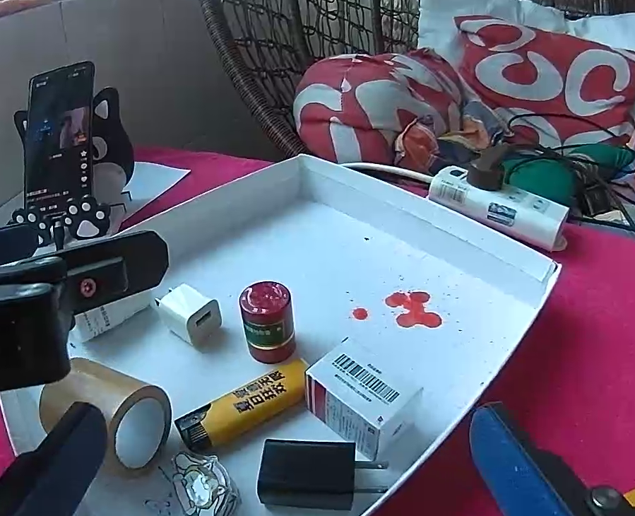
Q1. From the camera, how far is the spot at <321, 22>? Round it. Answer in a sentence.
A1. It's about 66 centimeters away.

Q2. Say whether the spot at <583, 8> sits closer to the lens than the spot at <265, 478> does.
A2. no

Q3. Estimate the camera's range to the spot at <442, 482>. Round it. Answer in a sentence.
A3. The camera is 18 centimeters from the spot at <442, 482>.

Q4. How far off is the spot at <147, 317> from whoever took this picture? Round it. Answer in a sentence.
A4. Its depth is about 28 centimeters.

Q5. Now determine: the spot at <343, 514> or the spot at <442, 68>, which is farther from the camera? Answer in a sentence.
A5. The spot at <442, 68> is further away.

